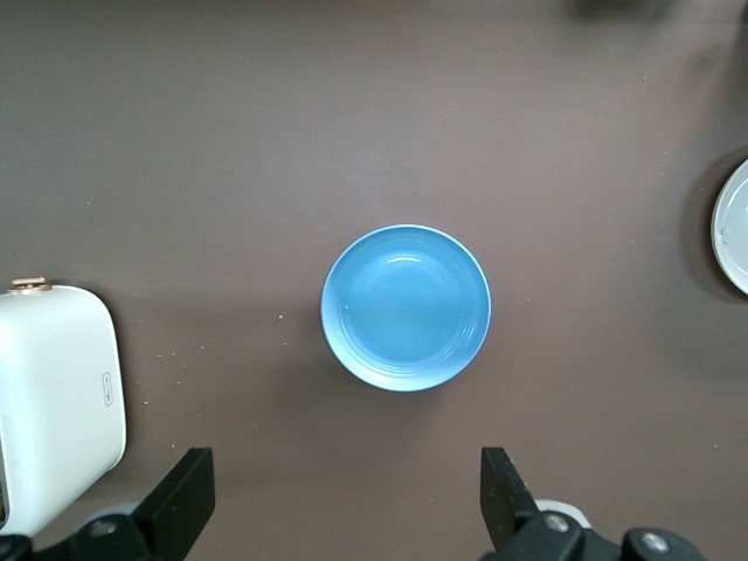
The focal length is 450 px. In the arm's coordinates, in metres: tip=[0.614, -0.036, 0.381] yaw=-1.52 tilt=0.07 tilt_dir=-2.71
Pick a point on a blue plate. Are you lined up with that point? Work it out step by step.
Blue plate: at (406, 298)
Spot straight below the gripper: (361, 288)
Gap right in the picture ≈ 0.054 m
Gap up in the picture ≈ -0.013 m
Picture right, in the arm's axes = (cos(yaw), sin(yaw)) = (cos(-1.52), sin(-1.52)) = (0.051, -0.999)
Picture up, in the arm's axes = (-sin(yaw), cos(yaw)) = (0.999, 0.051)
Move = gap right * picture right + gap up * picture up = 0.054 * (0.051, -0.999) + (-0.013) * (0.999, 0.051) = (-0.010, -0.055) m
Target = tip + move = (0.614, -0.036) + (-0.010, -0.055) = (0.604, -0.091) m
Distance to move = sqrt((-0.010)^2 + (-0.055)^2) = 0.056 m
Lined up (within 0.02 m)? 0.056 >= 0.02, so no
